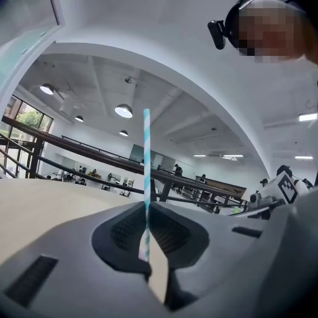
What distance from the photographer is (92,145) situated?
5.217m

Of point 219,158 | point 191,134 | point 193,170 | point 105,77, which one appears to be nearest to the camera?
point 105,77

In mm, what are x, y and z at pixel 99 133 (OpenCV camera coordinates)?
(-3919, -1737, 5374)

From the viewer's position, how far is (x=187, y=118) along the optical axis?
13.662 ft

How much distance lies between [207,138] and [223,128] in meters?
1.266

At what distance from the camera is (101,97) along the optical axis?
3.316 m

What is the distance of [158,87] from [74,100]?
350.3 cm

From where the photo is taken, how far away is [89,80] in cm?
242.9

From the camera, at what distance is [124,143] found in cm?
599.8

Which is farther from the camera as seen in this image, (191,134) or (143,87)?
(191,134)

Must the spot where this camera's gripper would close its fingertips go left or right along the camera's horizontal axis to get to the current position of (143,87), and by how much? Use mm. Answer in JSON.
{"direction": "left", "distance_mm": 525}

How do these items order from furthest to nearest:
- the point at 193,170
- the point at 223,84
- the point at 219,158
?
the point at 193,170 > the point at 219,158 > the point at 223,84

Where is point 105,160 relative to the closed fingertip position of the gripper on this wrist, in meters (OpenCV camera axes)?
(-0.441, -0.038, 0.593)

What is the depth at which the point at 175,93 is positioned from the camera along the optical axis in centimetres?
286.5

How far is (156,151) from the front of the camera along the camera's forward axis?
641.5 centimetres

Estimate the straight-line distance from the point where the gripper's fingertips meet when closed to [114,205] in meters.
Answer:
0.459

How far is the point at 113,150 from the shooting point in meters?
5.753

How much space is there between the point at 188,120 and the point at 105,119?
16.812ft

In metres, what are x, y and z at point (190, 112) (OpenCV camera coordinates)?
(1.376, -1.959, 3.651)

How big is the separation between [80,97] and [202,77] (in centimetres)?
563.0

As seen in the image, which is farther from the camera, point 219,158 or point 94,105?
point 219,158

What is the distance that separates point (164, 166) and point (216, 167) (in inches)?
150.84

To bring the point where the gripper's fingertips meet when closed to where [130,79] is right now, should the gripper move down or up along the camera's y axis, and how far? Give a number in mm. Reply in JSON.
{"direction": "up", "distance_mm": 2119}

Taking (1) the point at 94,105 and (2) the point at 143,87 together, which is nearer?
(2) the point at 143,87

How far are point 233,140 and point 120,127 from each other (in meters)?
6.725

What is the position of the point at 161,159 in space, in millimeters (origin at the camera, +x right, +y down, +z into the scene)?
(199, 66, 6568)

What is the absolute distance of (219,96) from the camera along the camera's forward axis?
1201 millimetres
